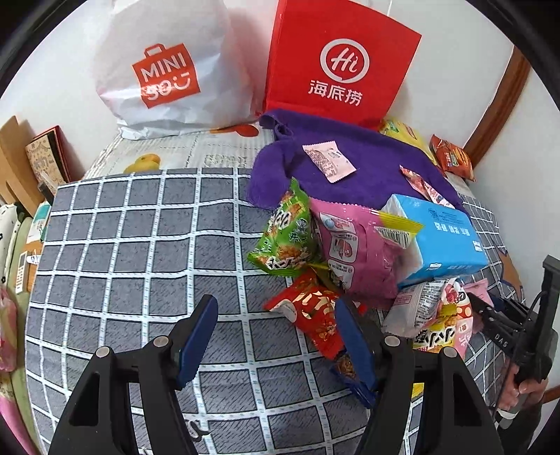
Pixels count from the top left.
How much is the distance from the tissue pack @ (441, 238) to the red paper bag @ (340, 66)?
11.6 inches
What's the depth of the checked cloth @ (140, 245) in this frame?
6.9 inches
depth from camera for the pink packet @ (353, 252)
5.8 inches
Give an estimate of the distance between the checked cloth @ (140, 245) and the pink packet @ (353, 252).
7.4 inches
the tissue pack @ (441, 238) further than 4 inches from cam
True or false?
true
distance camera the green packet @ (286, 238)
6.2 inches
